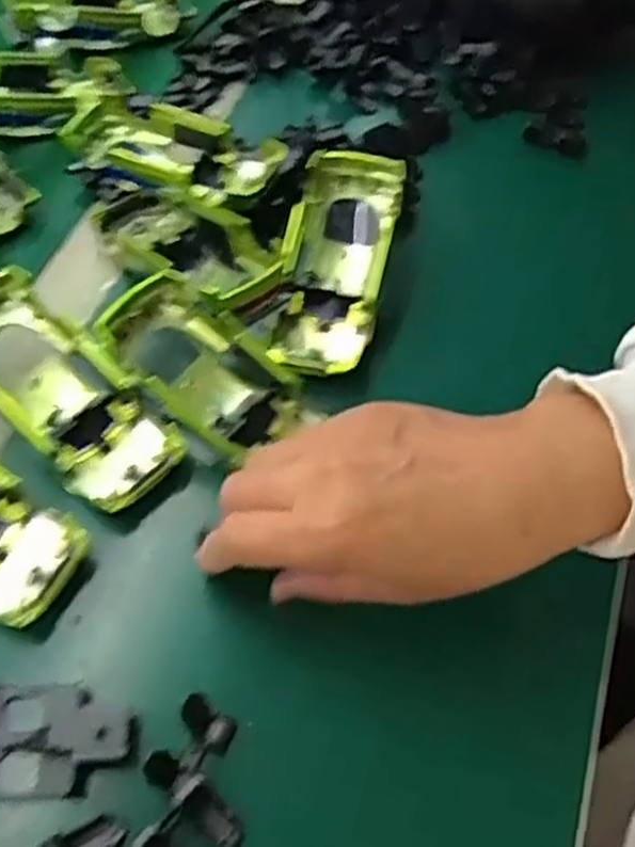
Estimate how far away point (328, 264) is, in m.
0.412
